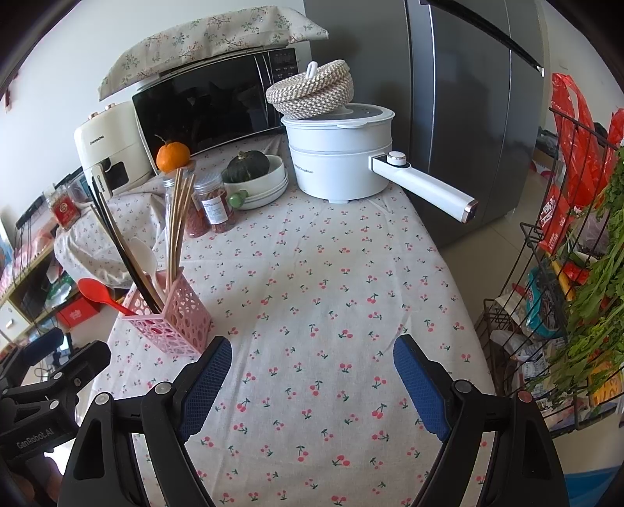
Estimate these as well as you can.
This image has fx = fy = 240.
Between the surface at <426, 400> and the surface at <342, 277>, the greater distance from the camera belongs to the surface at <342, 277>.
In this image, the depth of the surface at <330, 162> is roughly 41 centimetres.
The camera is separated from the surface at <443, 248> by 78 centimetres.
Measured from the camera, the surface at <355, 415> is 22 centimetres away.
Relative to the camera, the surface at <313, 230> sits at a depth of 44 centimetres.
